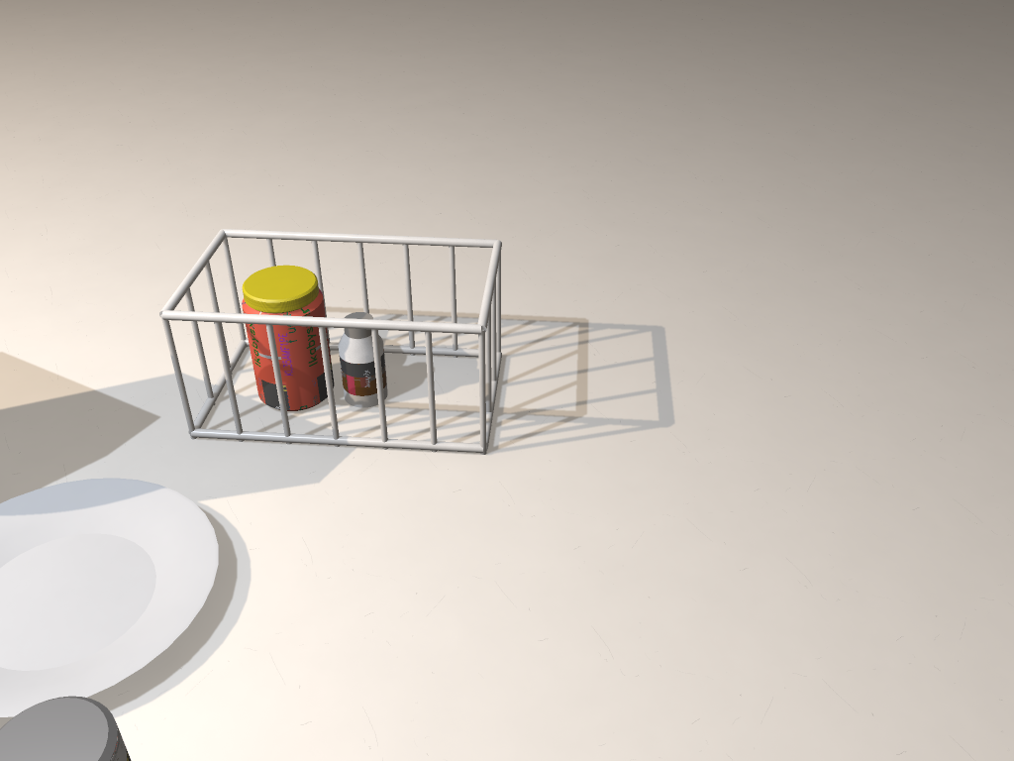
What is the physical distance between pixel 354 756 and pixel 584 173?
3.377ft

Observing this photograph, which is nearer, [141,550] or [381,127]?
[141,550]

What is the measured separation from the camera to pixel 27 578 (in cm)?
77.6

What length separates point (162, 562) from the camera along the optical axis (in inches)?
31.00

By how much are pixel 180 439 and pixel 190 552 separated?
0.178 m

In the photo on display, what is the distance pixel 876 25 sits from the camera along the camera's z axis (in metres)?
2.170

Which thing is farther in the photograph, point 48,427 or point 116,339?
point 116,339

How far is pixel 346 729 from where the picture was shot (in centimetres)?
66.6

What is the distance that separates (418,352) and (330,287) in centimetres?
19.7

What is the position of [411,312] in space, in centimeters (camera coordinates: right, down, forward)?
(-10.4, -7.4, 102.0)

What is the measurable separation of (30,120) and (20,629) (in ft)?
3.988

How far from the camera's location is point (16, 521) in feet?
2.674

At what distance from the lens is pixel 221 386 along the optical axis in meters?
0.989

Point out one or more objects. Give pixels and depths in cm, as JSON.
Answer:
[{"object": "jar", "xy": [292, 342], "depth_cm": 91.4}]

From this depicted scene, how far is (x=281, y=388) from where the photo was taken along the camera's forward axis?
2.907 ft

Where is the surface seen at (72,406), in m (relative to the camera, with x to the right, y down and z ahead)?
(-0.449, 0.027, 0.973)

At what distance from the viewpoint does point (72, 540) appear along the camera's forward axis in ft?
2.660

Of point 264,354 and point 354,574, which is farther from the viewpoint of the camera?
point 264,354
